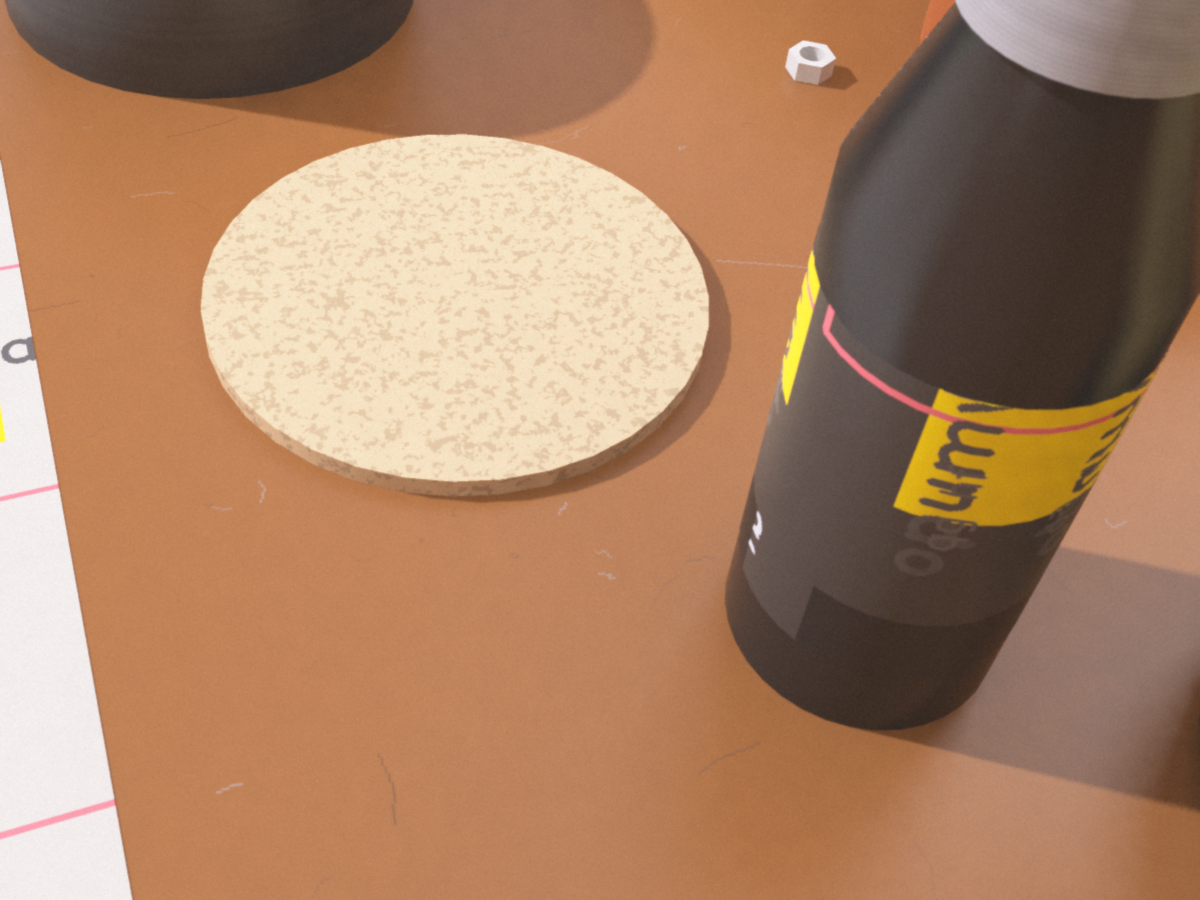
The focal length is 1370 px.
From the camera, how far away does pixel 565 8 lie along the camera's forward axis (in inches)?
13.14

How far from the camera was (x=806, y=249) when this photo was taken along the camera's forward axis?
282mm

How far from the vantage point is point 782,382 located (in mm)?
183

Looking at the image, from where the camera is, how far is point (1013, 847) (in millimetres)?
198

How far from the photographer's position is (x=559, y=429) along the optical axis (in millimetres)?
238

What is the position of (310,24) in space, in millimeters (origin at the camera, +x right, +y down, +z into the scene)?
(-62, -92, 295)

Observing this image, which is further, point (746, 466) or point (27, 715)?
point (746, 466)

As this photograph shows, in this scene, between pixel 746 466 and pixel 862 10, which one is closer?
pixel 746 466

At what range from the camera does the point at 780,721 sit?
209mm

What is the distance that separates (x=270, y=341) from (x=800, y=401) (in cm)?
11.1

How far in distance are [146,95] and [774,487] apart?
0.183 metres

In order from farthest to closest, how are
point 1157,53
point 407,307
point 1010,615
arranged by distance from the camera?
1. point 407,307
2. point 1010,615
3. point 1157,53

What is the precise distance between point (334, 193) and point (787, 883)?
6.33 inches

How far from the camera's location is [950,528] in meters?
0.171

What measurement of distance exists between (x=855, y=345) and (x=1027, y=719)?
0.275 feet

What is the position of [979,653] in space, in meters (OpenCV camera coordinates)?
(0.055, 0.029, 0.198)

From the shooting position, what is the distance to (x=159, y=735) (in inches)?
7.82
